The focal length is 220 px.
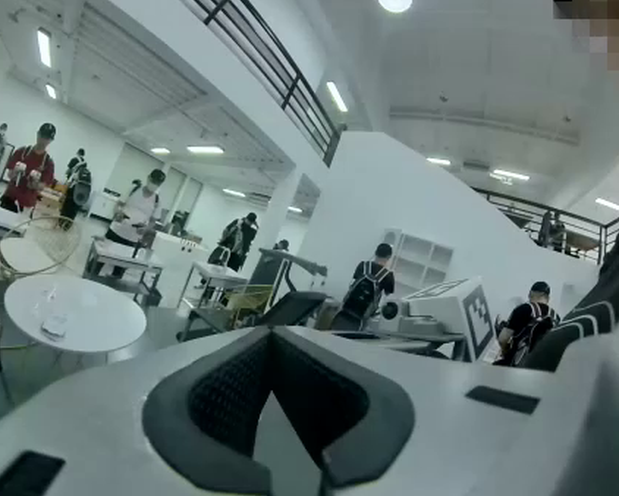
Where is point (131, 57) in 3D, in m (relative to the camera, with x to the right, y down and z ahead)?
(-2.093, -2.307, 1.541)

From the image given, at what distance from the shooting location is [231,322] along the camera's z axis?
2.449m

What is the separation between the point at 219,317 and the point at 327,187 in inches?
106.71

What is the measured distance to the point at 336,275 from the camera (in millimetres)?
3356

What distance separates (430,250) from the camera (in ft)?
9.280

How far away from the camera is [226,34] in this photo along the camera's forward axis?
1662 mm

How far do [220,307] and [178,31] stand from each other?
332.0 centimetres

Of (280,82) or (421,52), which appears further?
(421,52)

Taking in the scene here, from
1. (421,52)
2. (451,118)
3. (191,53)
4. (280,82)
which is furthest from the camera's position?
(451,118)

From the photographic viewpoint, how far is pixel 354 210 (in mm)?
3485

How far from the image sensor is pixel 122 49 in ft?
4.510

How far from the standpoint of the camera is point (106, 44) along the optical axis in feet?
4.148

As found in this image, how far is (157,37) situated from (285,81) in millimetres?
1915

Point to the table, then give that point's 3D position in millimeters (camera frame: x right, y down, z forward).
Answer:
[109,322], at (-634, 270, 536)

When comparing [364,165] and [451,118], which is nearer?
[364,165]

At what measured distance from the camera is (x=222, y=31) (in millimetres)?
1613

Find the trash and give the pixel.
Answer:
[52,327]

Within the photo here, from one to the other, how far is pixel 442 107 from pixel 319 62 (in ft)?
11.223

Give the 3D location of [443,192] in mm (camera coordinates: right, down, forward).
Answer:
(1944, -731, 2971)
